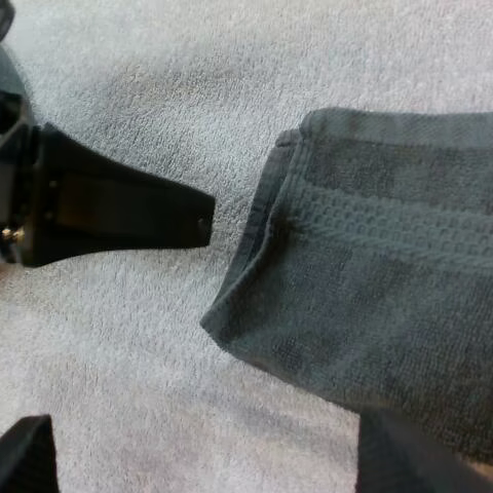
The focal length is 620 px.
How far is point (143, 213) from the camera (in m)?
0.256
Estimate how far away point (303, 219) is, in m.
0.345
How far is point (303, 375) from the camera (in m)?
0.328
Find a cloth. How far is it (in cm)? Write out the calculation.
Pixel: (354, 293)
Opposite edges: (348, 110), (348, 407)
Size in the image = 407 - 110 = 297 px
True size ≈ 15.8 cm
Depth = focal length * true size / size in the image = 620 * 15.8 / 297 = 33.0 cm
